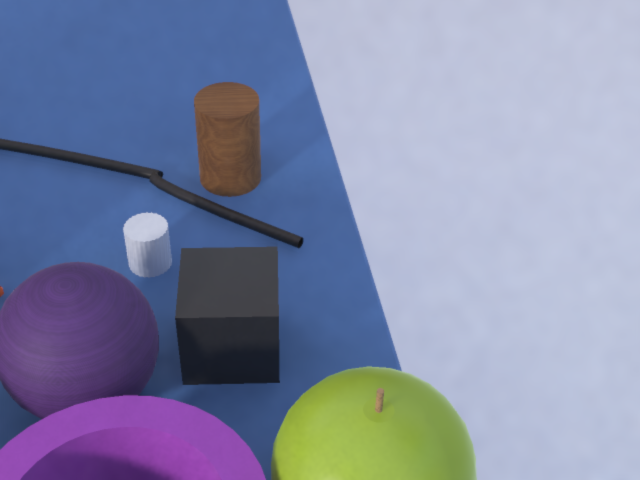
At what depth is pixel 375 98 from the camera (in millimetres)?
2212

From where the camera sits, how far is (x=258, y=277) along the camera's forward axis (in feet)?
1.386

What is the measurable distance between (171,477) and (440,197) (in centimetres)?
161.9

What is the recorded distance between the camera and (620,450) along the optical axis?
1.509 m

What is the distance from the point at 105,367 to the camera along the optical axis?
37.8 cm

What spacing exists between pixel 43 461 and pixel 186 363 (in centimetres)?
8.9

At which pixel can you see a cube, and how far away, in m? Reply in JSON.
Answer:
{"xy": [228, 315], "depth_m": 0.406}

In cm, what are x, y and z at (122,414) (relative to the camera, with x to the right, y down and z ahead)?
(-7.2, 6.4, 36.0)

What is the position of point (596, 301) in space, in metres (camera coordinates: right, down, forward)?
(0.492, 0.109, 1.747)

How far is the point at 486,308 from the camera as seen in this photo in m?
1.729

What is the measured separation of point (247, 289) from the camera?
417 millimetres

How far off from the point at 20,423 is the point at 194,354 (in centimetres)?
7.9

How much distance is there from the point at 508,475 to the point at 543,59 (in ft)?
3.951

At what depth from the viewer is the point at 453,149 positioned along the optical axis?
6.807 feet

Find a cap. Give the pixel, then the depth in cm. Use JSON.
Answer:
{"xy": [147, 244], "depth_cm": 46.8}

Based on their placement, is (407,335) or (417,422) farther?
(407,335)

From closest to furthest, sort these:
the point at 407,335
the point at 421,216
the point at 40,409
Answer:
1. the point at 40,409
2. the point at 407,335
3. the point at 421,216

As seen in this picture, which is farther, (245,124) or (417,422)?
(245,124)

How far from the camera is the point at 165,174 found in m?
0.543
